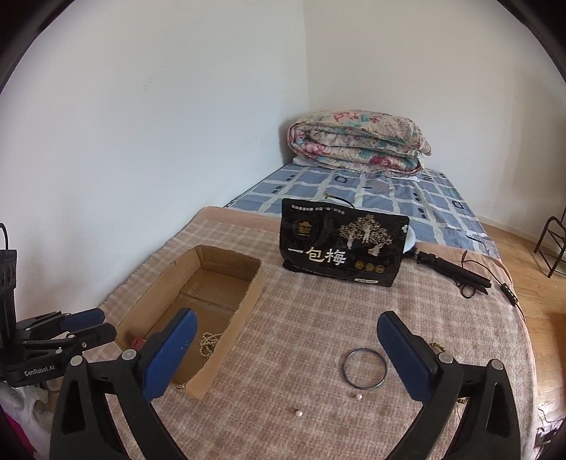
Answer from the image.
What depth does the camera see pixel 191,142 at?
Roughly 54.8cm
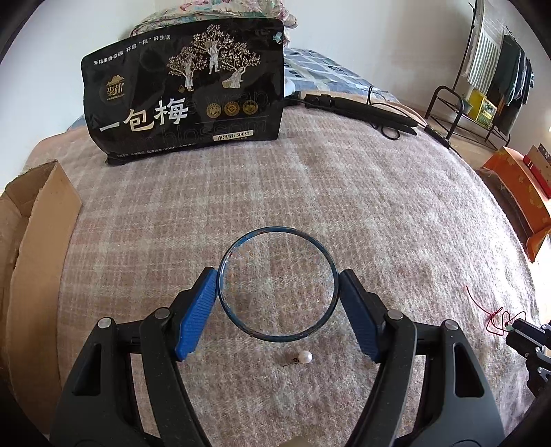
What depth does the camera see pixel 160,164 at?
Roughly 20.8cm
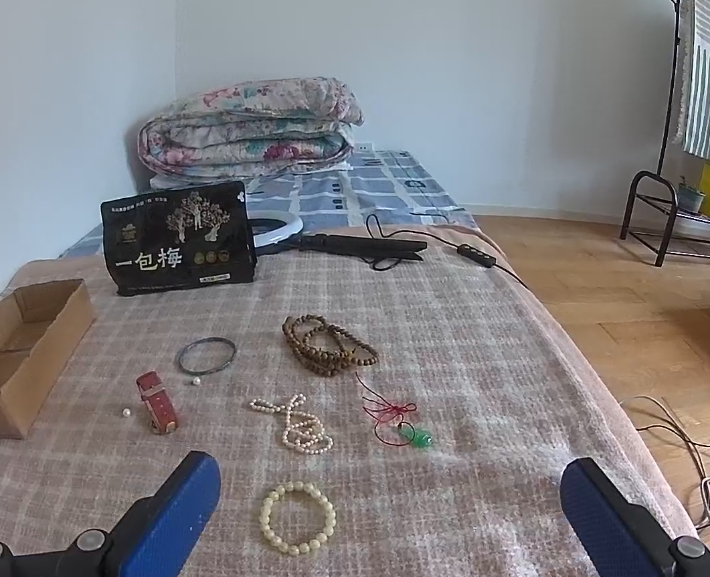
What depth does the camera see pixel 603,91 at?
Roughly 160.8cm
